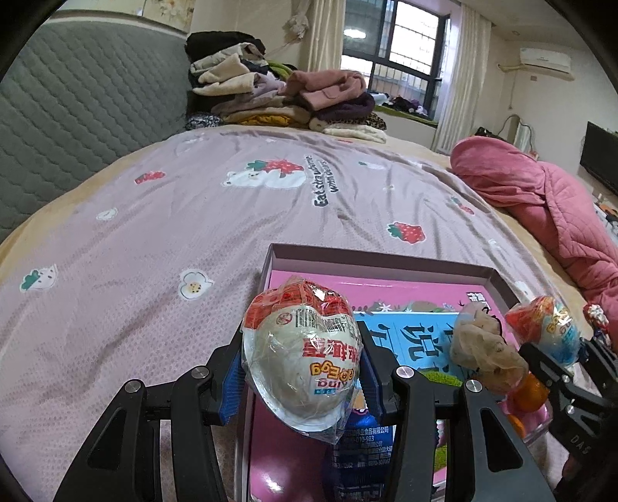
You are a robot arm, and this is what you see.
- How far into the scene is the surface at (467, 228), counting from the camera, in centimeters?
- Maybe 39.7 centimeters.
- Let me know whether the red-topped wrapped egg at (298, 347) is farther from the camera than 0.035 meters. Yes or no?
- yes
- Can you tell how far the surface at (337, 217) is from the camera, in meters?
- Around 0.346 meters.
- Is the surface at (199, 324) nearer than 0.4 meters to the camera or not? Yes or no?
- yes
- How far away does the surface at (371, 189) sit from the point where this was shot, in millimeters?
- 451 millimeters or so.
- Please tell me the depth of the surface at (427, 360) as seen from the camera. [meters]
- 0.174 meters or so.
